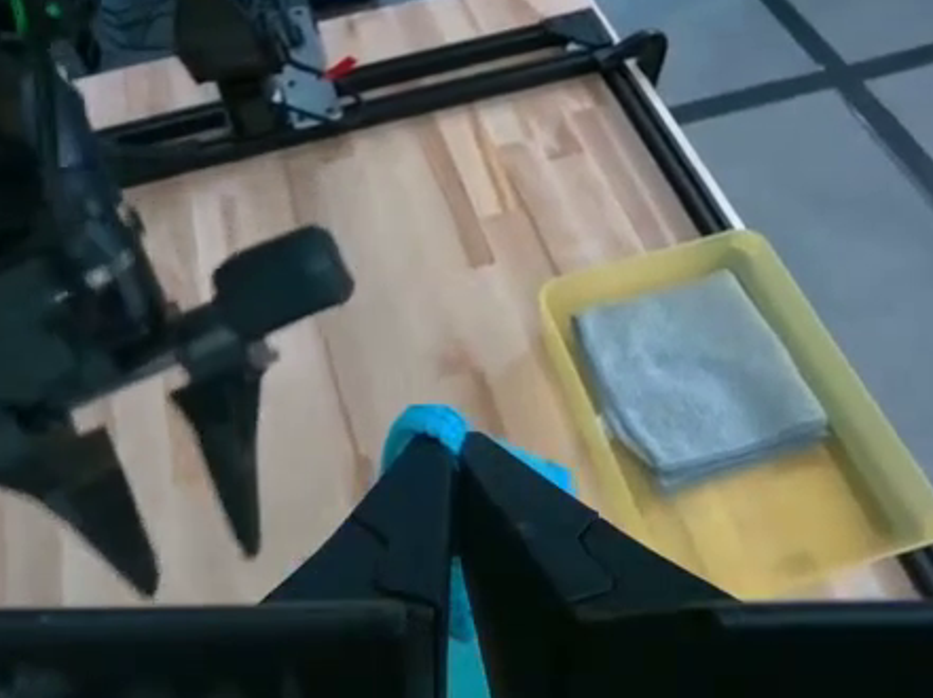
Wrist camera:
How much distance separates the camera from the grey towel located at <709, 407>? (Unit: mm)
519
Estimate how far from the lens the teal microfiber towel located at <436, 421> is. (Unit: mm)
109
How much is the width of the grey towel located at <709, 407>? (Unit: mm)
150
